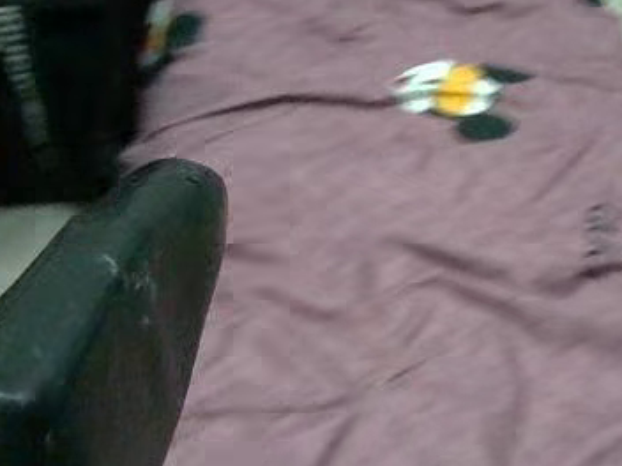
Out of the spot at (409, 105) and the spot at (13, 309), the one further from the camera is the spot at (409, 105).
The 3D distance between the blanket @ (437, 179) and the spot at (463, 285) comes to 4.5 in.
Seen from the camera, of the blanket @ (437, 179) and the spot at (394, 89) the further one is the spot at (394, 89).
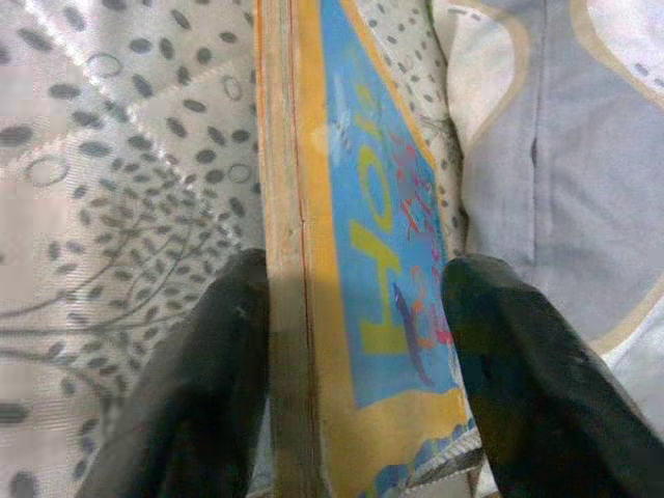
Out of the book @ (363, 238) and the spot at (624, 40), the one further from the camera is the spot at (624, 40).
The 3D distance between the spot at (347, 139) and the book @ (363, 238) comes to 1.3 in.
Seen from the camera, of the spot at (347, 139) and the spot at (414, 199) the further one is the spot at (414, 199).
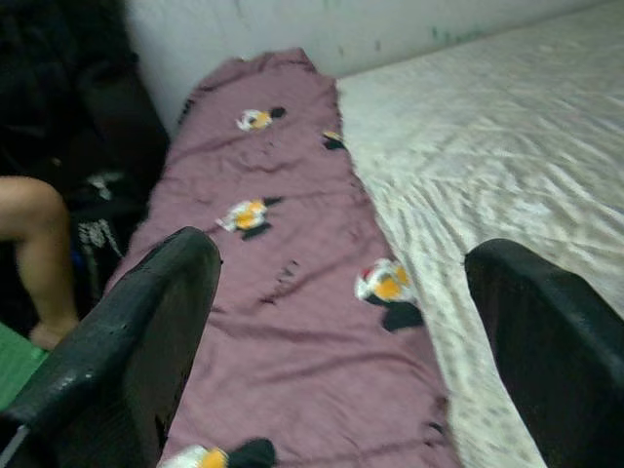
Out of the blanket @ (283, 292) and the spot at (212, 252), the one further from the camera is the blanket @ (283, 292).
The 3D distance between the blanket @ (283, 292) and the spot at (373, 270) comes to 5.1 in.
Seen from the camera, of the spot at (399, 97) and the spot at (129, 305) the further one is the spot at (399, 97).
